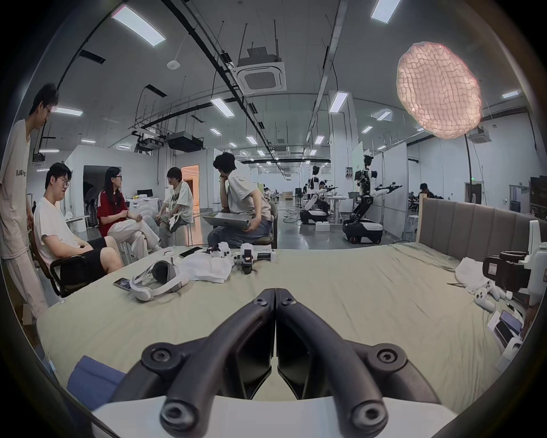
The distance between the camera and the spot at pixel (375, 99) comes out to 453 centimeters.
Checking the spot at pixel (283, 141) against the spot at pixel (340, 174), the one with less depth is the spot at pixel (340, 174).
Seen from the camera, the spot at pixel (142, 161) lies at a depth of 536 centimeters.
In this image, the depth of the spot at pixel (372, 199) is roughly 248 centimeters.
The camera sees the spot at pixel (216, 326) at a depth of 38 centimeters.
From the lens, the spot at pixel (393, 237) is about 259 centimeters away.
